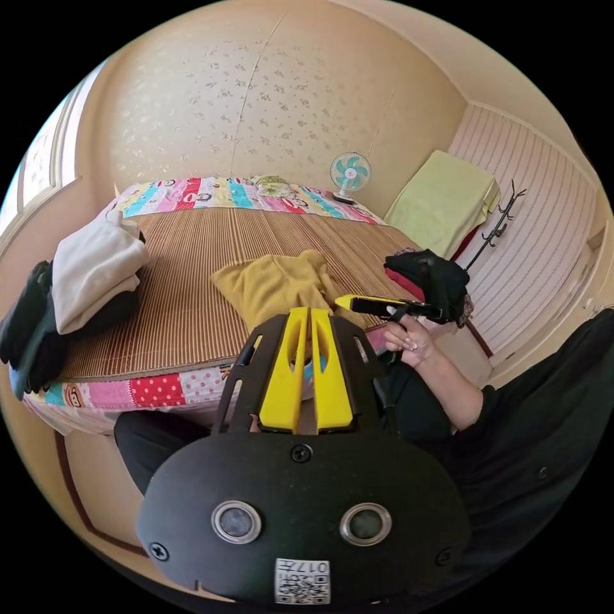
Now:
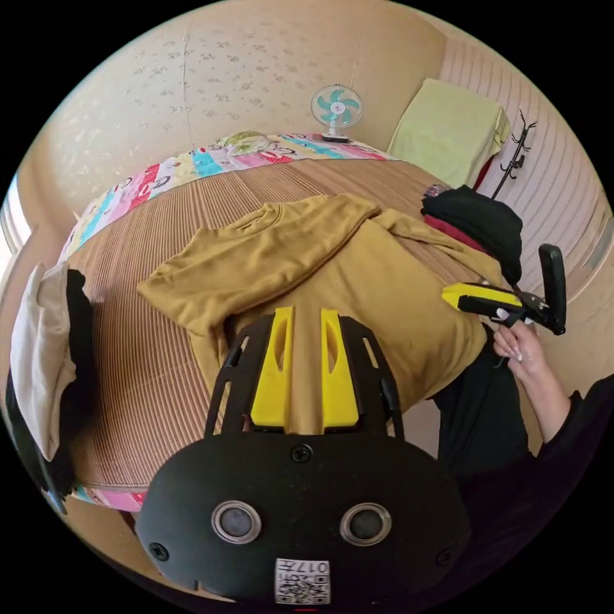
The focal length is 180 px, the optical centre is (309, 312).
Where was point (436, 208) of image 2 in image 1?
[395, 263]
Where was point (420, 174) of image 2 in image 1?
[401, 238]
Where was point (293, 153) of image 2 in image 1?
[306, 206]
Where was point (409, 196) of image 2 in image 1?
[381, 255]
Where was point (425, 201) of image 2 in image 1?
[388, 258]
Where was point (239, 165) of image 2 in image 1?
[265, 206]
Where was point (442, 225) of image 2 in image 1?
[397, 276]
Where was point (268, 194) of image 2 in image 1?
[283, 237]
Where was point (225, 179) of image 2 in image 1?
[254, 215]
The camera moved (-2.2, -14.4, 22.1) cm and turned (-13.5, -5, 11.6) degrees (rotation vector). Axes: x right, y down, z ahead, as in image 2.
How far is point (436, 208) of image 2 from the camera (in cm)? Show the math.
Same point in image 1: (395, 263)
Lens distortion: too large to triangulate
Depth by eye ≈ 46.0 cm
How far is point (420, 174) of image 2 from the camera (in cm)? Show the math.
Same point in image 1: (401, 238)
Lens distortion: too large to triangulate
Depth by eye ≈ 81.2 cm
